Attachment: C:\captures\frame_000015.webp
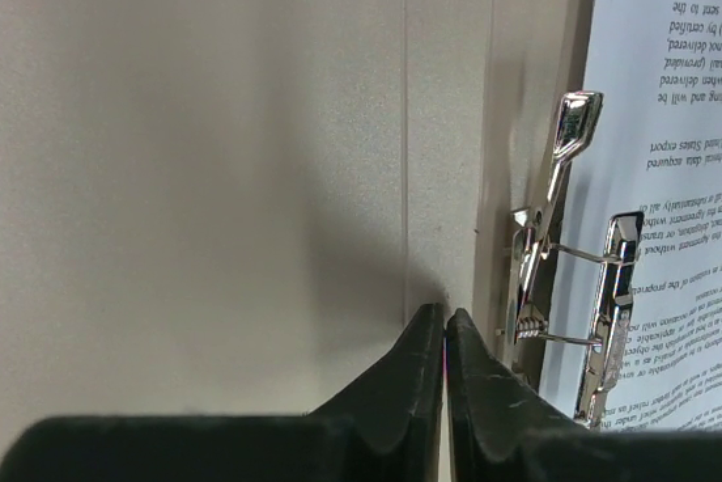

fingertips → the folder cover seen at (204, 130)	3 inches
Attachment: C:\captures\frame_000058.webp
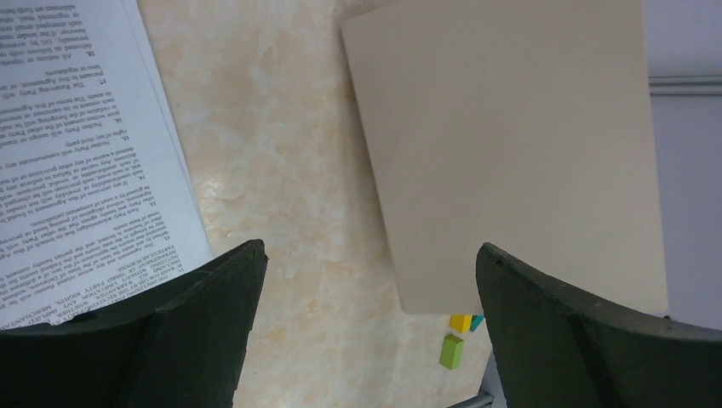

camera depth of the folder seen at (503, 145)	12 inches
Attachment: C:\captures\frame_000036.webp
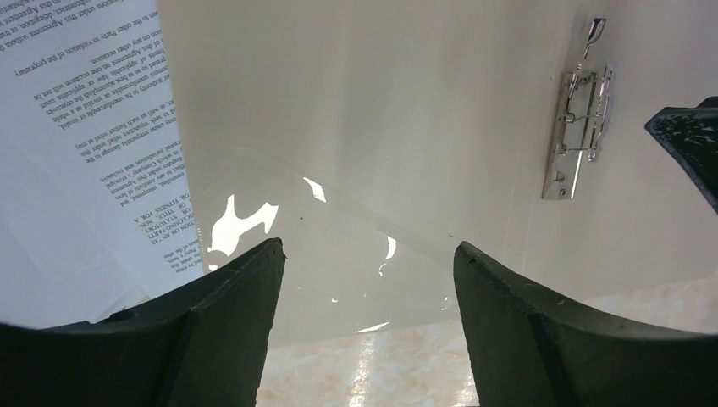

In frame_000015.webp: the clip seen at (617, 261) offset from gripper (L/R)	right: 2 inches
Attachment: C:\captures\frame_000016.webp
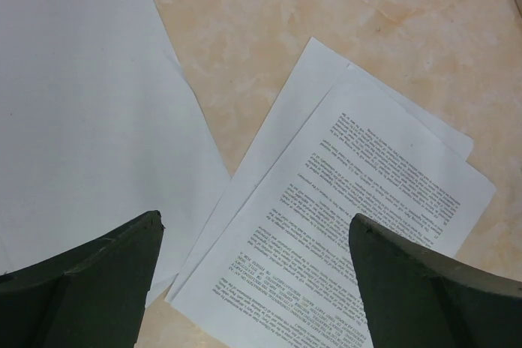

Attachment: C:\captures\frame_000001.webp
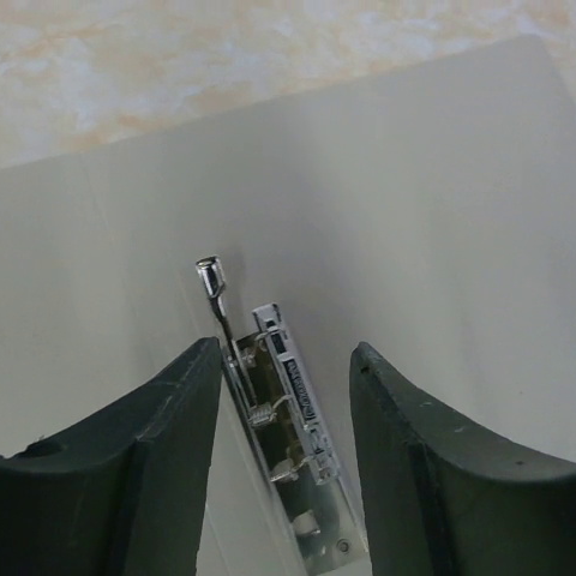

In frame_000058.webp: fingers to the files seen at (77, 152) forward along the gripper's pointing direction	4 inches
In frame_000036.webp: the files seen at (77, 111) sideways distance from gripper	left: 6 inches
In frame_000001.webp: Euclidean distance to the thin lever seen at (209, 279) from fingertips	3 inches
